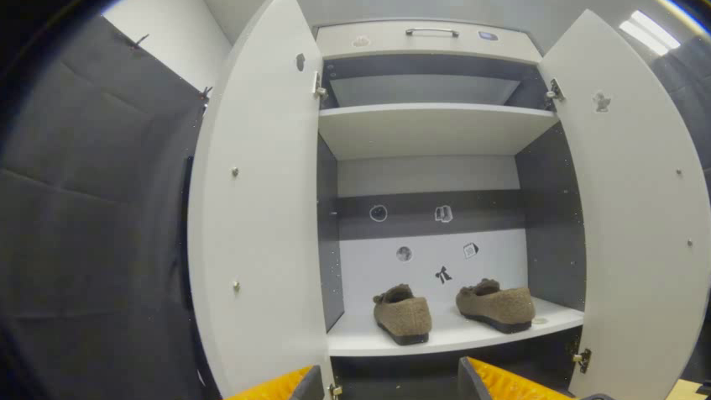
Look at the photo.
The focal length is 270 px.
Estimate depth: the point at <416, 230>. I need it in inches. Leave out the unit.
26.1
Tell me the distance between the point at <368, 374> and the point at <380, 190>. I need it in inches. Leave out the unit.
21.6
what's the real distance the point at <513, 332> to the point at <504, 256>
I need it in inches. Leave out the unit.
13.4
Depth reading at the point at <337, 275>? I need it in inches. Leave out the unit.
24.3
